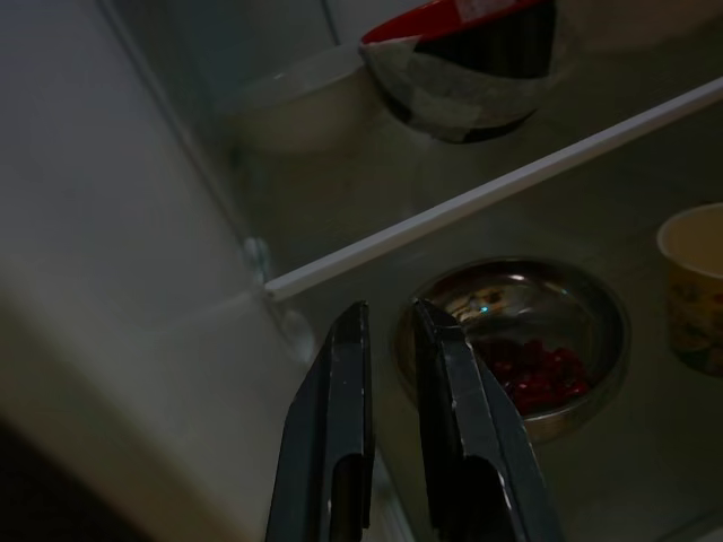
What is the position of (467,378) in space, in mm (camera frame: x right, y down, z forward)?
(18, 18, 76)

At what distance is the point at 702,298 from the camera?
0.316 meters

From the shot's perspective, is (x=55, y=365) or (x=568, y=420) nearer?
(x=55, y=365)

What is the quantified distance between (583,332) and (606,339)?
27 millimetres

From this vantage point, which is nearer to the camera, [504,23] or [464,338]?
[464,338]

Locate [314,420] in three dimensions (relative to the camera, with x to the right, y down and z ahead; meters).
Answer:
(-0.007, 0.023, 0.071)

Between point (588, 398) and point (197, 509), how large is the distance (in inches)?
11.94

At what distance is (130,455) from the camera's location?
7.3cm

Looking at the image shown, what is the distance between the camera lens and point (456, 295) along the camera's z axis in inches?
18.17

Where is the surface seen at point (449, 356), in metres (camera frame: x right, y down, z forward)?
(0.015, 0.015, 0.080)

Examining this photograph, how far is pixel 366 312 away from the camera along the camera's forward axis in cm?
9.8

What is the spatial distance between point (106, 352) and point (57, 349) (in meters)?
0.012

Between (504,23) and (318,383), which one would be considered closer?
(318,383)

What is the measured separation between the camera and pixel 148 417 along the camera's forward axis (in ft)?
0.255

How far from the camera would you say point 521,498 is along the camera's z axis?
6.1 centimetres

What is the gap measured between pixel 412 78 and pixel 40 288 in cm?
24.7

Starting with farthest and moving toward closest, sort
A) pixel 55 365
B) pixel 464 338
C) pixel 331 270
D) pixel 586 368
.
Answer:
pixel 586 368
pixel 331 270
pixel 464 338
pixel 55 365

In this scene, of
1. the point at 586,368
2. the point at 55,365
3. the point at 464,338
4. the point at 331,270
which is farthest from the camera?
the point at 586,368

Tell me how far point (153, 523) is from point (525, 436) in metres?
0.066

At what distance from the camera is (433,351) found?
84 mm

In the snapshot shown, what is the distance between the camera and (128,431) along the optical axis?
2.85 inches

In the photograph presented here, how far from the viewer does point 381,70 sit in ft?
0.902

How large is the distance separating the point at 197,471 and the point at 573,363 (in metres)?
0.348
